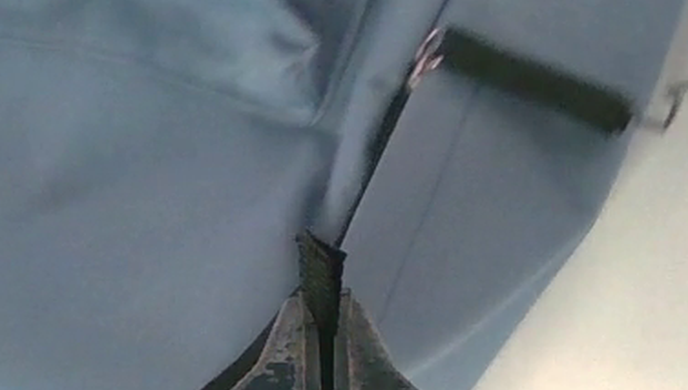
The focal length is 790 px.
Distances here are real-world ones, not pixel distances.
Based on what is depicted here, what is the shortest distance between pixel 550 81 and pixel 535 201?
0.032 metres

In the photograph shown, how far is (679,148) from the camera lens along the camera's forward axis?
22.0 cm

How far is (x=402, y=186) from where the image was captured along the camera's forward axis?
0.197m

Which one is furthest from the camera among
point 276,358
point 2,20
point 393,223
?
point 2,20

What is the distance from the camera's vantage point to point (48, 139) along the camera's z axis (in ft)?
0.848

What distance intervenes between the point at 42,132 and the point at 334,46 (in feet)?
0.353

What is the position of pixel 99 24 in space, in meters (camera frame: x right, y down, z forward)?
(-0.081, -0.056, 0.261)

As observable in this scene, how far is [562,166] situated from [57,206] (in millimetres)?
152

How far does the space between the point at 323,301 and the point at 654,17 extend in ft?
0.437

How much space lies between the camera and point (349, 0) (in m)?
0.220

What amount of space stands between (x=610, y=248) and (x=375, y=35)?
0.294ft

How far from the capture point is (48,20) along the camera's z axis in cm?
27.5

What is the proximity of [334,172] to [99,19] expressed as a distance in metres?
0.106

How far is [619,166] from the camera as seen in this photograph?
21.9cm

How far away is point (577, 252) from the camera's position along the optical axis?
228 mm

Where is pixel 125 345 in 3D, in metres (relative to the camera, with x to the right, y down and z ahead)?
(-0.060, 0.041, 0.212)

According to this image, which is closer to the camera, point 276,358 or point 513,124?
point 276,358

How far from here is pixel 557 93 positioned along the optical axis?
208 mm

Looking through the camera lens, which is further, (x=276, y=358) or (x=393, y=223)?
(x=393, y=223)

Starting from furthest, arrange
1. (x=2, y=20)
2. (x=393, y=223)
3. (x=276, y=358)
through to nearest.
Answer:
(x=2, y=20) → (x=393, y=223) → (x=276, y=358)

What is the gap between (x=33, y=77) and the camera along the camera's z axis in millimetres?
273

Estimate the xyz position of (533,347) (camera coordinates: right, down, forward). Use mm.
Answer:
(55, 45, 228)

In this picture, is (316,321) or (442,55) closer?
(316,321)
